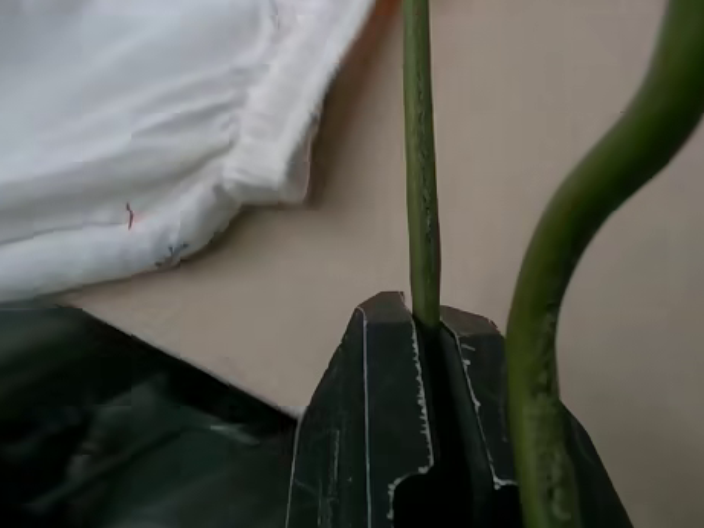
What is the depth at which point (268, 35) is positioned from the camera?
8.85 inches

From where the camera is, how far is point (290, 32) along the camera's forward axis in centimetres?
22.1

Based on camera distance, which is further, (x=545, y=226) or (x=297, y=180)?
(x=297, y=180)

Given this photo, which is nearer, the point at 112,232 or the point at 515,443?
the point at 515,443

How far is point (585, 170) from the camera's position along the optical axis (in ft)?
0.19

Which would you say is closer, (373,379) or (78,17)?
(373,379)

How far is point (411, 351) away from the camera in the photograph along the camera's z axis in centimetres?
7.0

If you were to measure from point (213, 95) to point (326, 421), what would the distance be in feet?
0.61

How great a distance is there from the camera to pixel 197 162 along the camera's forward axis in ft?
0.70

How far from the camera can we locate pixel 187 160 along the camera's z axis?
0.22m

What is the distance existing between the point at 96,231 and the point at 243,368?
7.9 cm

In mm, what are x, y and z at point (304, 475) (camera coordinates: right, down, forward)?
(-5, 21, 61)

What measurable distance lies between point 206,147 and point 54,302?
9.1cm

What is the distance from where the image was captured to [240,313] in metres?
0.21

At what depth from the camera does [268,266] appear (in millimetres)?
207

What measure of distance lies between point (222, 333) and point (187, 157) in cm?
6.4

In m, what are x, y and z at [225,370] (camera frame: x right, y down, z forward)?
(-0.042, 0.036, 0.202)
